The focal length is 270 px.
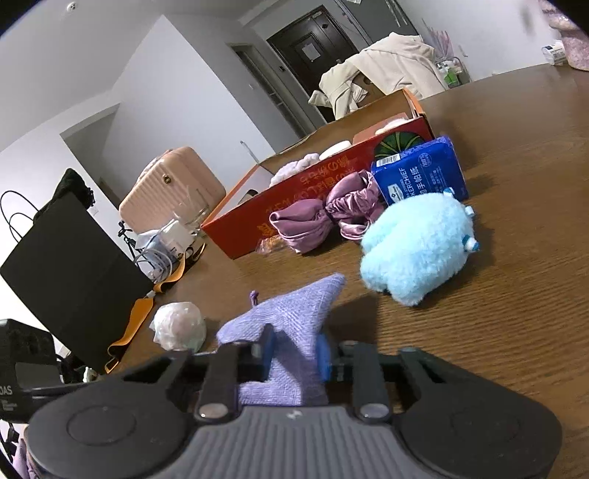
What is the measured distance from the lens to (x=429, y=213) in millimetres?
160

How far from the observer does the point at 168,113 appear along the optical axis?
265.0cm

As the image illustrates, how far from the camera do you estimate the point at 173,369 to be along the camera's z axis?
7.4cm

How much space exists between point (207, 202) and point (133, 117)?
3326mm

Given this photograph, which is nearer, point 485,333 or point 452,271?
point 485,333

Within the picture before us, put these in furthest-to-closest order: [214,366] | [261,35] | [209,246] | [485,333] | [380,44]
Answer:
[261,35], [380,44], [209,246], [485,333], [214,366]

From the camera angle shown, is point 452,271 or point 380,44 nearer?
point 452,271

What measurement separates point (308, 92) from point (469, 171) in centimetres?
486.0

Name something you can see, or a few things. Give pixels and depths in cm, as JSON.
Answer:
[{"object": "fluffy light-blue plush", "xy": [416, 251], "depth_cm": 15.1}]

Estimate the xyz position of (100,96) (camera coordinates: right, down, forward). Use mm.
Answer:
(-2576, -2228, 2372)

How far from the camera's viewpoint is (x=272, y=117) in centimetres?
299.9

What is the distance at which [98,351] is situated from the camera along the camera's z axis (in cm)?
44.8

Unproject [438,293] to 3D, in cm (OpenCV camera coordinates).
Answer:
(9.1, 1.7, 15.7)

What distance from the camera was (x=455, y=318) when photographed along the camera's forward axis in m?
0.137

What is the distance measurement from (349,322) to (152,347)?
32.9cm

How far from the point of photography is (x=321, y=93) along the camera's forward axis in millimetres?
1045

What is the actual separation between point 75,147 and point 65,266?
402.0cm

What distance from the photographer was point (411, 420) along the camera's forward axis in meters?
0.050
